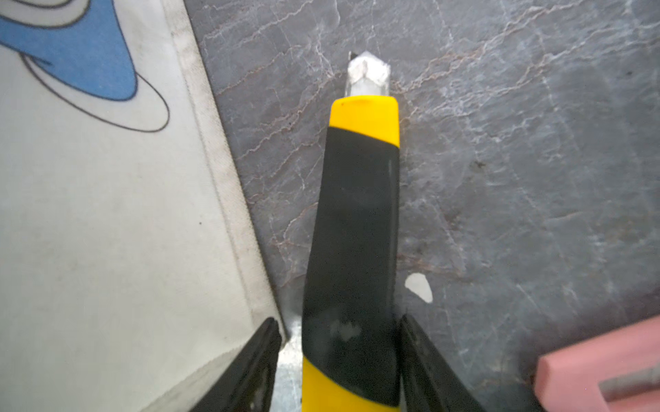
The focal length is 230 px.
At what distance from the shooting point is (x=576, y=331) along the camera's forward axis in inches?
3.19

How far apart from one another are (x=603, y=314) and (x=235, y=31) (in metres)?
0.190

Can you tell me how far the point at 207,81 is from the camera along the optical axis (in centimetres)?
12.1

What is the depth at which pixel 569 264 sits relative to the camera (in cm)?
8.3

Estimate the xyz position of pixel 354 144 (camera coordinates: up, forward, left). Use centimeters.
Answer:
(2.1, 9.4, -0.8)

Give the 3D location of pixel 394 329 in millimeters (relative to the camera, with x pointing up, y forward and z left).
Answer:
(-45, 86, -22)

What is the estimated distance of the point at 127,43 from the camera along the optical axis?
108mm

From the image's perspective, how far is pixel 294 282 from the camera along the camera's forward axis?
0.105 metres

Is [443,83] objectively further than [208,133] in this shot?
No

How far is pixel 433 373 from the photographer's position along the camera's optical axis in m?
0.067

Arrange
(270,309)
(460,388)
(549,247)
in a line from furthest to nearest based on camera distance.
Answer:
(270,309)
(549,247)
(460,388)

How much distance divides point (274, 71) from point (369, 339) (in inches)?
4.60

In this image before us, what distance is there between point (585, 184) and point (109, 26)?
205mm

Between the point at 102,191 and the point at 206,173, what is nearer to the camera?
the point at 102,191

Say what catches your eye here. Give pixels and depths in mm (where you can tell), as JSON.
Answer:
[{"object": "table", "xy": [517, 178], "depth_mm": 87}, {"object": "knife", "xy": [356, 213]}]

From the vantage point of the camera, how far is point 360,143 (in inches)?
3.69

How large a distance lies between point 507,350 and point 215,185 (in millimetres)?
140

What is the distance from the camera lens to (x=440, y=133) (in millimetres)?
94
